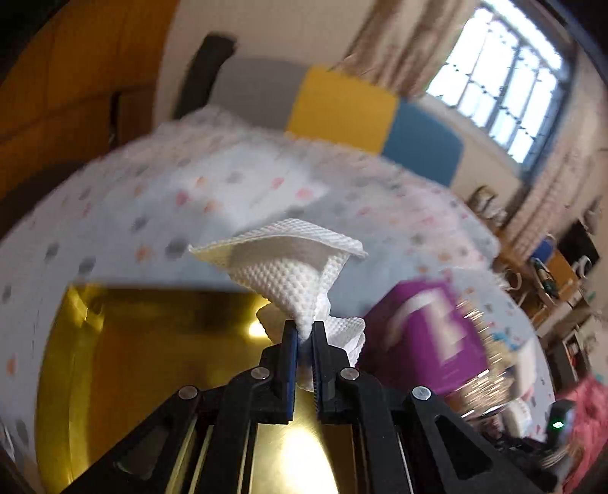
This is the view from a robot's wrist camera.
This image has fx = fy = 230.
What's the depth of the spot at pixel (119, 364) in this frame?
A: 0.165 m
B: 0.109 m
A
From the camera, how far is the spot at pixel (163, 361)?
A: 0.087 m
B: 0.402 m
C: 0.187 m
C
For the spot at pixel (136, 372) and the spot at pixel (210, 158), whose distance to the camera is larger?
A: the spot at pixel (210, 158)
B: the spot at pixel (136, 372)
A
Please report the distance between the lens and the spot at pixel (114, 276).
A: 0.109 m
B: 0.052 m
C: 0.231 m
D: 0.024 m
C
